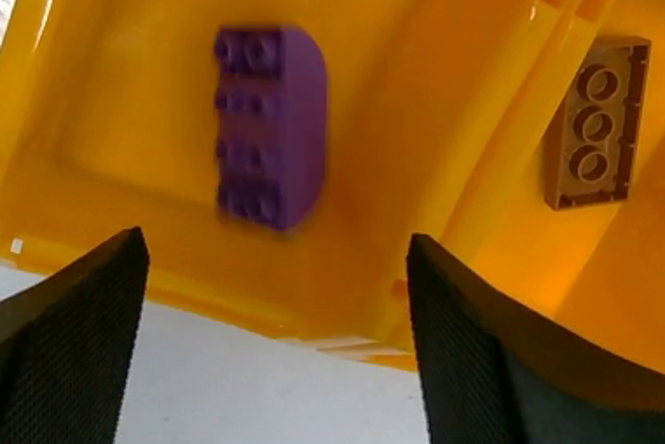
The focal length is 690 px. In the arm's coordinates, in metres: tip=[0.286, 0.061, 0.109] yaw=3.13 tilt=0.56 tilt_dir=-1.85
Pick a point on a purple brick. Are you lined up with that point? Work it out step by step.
Purple brick: pixel (271, 128)
Spot straight below the gripper: (247, 140)
Offset right in the image ≈ 0.007 m
Offset up in the image ≈ 0.004 m
Image right, in the arm's axes = (cos(yaw), sin(yaw)) = (cos(3.13), sin(3.13)) = (-1.000, 0.012)
Image up, in the arm's axes = (-sin(yaw), cos(yaw)) = (-0.012, -1.000)
Move = offset right · image right + offset up · image up = 0.007 · (-1.000, 0.012) + 0.004 · (-0.012, -1.000) = (-0.007, -0.004) m
Goal = tip + move = (0.286, 0.061) + (-0.007, -0.004) = (0.279, 0.057) m
Distance to move = √((-0.007)² + (-0.004)²) = 0.008 m
Lined up (within 0.02 m)? 0.008 < 0.02, so yes
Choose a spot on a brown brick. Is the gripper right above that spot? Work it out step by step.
Brown brick: pixel (599, 124)
Spot straight below the gripper: (247, 140)
Offset right in the image ≈ 0.133 m
Offset up in the image ≈ -0.005 m (as if seen from straight overhead; perspective puts the point's pixel above the landing spot)
Image right, in the arm's axes = (cos(yaw), sin(yaw)) = (cos(3.13), sin(3.13)) = (-1.000, 0.012)
Image up, in the arm's axes = (-sin(yaw), cos(yaw)) = (-0.012, -1.000)
Move = offset right · image right + offset up · image up = 0.133 · (-1.000, 0.012) + (-0.005) · (-0.012, -1.000) = (-0.133, 0.007) m
Goal = tip + move = (0.286, 0.061) + (-0.133, 0.007) = (0.153, 0.068) m
Distance to move = √((-0.133)² + 0.007²) = 0.133 m
Lined up (within 0.02 m)? 0.133 ≥ 0.02, so no
